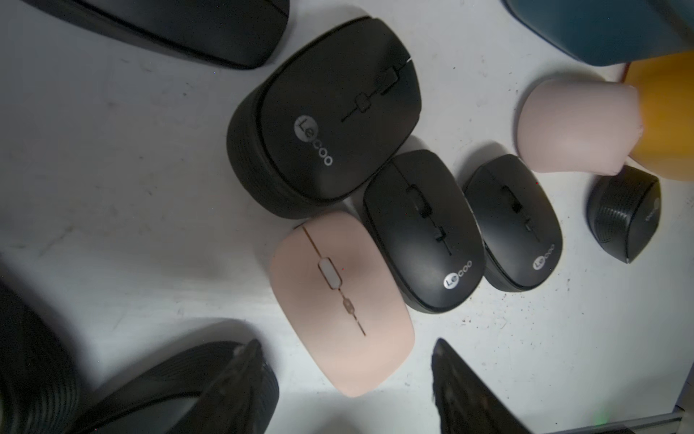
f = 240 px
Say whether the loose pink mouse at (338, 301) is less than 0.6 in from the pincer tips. No
